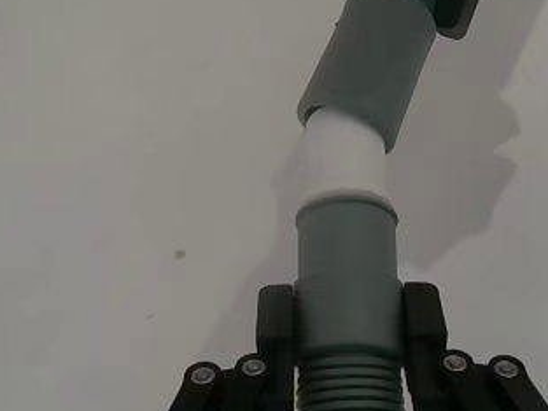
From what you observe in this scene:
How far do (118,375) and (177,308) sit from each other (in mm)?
33

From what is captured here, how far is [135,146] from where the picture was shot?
0.33 metres

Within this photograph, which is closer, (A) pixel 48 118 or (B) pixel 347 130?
(B) pixel 347 130

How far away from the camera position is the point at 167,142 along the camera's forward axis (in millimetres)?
324

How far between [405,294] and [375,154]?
0.117 feet

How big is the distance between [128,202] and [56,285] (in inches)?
1.84

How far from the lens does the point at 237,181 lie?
0.982 feet

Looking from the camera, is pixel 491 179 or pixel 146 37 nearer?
pixel 491 179

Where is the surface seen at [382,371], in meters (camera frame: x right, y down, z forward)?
(0.022, 0.033, 0.136)

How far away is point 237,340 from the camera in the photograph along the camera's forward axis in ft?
0.83

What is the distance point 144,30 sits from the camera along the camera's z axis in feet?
1.24

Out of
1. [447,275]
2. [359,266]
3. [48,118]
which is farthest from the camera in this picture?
[48,118]

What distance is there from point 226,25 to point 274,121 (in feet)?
0.26

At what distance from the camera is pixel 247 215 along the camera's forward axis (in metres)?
0.29

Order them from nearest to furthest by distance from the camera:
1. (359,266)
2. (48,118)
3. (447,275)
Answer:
(359,266) < (447,275) < (48,118)

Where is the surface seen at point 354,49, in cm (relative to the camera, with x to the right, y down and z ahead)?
(2.0, -3.9, 17.1)

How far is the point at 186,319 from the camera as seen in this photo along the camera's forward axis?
0.27 m

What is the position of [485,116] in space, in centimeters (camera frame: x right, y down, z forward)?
(9.0, -3.8, 28.8)

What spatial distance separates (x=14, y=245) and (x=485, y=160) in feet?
0.67

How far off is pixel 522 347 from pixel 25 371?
186 mm

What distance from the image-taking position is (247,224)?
284mm

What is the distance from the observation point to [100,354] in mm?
266

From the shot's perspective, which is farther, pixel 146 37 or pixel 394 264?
pixel 146 37
